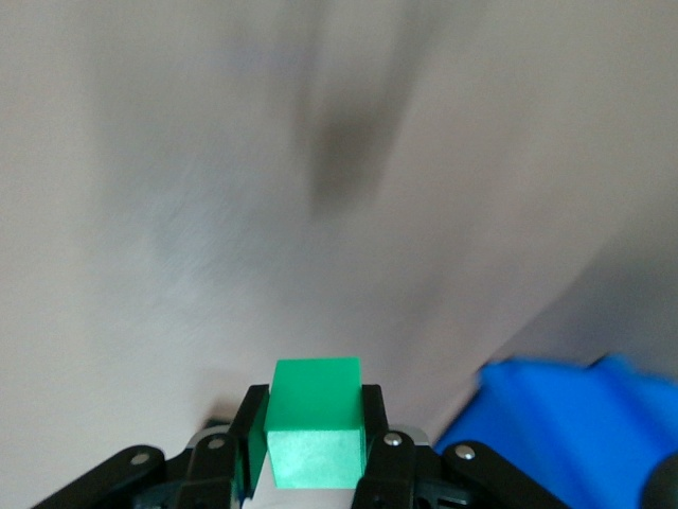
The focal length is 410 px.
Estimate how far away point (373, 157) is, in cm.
23.2
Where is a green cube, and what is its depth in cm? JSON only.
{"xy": [315, 421], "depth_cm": 14.7}
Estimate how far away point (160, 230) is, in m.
0.241
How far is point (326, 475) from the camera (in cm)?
15.5
